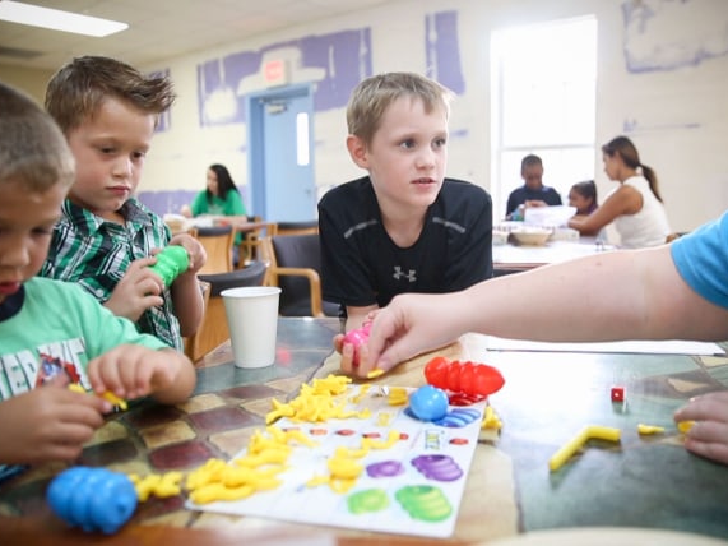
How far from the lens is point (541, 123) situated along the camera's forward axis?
5639mm

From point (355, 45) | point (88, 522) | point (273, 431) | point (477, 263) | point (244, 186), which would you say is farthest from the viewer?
point (244, 186)

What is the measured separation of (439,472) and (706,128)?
201 inches

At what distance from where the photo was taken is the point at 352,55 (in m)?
6.50

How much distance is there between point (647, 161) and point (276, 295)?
15.5 ft

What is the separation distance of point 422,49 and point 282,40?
2048 millimetres

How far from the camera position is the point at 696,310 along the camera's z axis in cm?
86

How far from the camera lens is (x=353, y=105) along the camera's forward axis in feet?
6.16

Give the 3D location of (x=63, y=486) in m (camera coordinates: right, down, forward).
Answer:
(-0.29, 0.20, 0.56)

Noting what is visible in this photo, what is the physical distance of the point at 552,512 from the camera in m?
0.57

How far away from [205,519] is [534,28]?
573 cm

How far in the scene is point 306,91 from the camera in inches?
280

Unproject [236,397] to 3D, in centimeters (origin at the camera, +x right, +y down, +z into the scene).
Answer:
(-20, 19, 92)

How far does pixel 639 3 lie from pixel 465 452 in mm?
5275

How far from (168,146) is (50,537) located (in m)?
9.09

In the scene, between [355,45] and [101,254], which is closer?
[101,254]

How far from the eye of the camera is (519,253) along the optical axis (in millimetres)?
2951

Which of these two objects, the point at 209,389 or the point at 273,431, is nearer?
the point at 273,431

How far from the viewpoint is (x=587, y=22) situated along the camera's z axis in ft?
16.9

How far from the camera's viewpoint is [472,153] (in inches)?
229

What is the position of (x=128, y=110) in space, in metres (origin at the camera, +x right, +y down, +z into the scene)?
(-0.54, -0.38, 1.37)

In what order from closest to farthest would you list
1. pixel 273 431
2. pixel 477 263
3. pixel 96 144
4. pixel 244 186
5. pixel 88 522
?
pixel 88 522 < pixel 273 431 < pixel 96 144 < pixel 477 263 < pixel 244 186

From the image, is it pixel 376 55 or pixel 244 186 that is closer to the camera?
pixel 376 55
